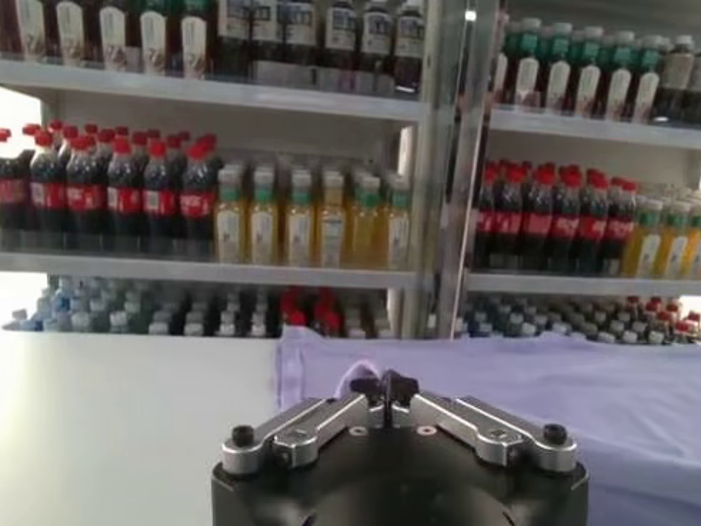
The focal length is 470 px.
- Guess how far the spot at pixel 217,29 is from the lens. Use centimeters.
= 93.1
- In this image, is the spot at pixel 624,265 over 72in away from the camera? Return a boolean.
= false
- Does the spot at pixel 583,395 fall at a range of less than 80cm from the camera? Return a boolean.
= true
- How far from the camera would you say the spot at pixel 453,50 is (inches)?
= 36.1
